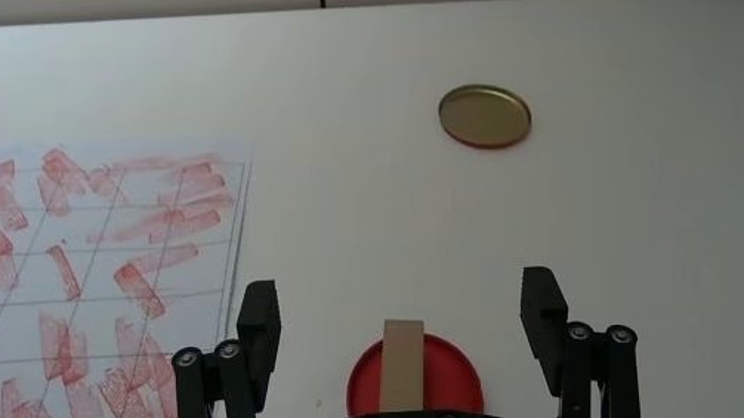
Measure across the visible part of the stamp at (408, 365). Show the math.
Actual size ≈ 1.8 cm
Endpoints: (381, 365), (424, 366)
Size in pixels = √((424 - 381)² + (366 - 365)²) = 43 px
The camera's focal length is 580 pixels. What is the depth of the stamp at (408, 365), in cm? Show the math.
Depth = focal length · actual size / size in pixels = 580 · 1.8 / 43 = 24.3 cm
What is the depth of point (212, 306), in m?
0.31
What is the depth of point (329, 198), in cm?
36.6
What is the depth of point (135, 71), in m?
0.46
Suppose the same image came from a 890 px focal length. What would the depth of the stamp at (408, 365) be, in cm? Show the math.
Depth = focal length · actual size / size in pixels = 890 · 1.8 / 43 = 37.3 cm
